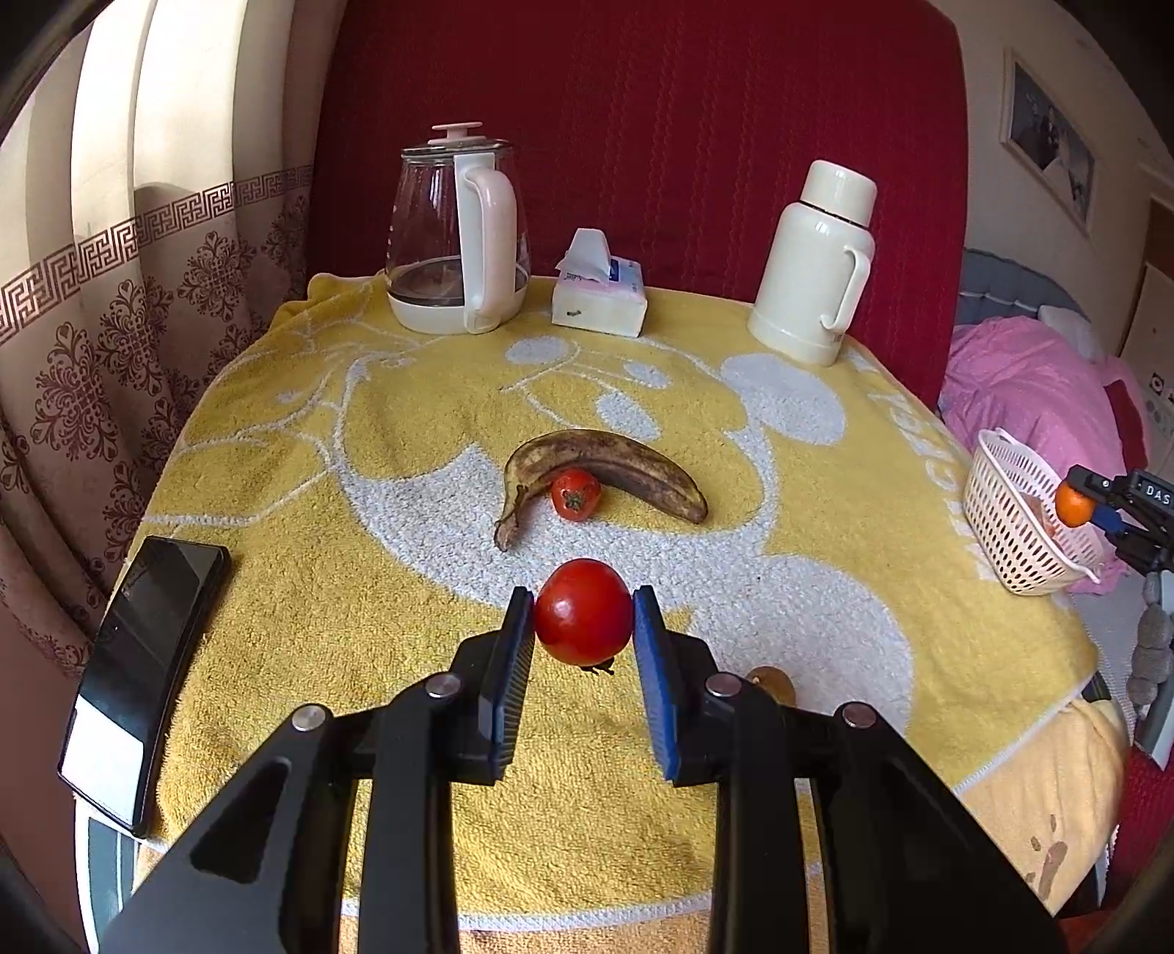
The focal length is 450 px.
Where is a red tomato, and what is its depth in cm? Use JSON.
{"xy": [585, 614], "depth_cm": 10.8}
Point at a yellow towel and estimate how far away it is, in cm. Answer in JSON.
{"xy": [344, 455], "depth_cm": 25.8}
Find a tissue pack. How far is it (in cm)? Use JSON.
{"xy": [596, 289], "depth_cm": 41.3}
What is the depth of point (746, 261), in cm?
89.3
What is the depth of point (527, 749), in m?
0.15
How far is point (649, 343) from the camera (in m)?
0.43
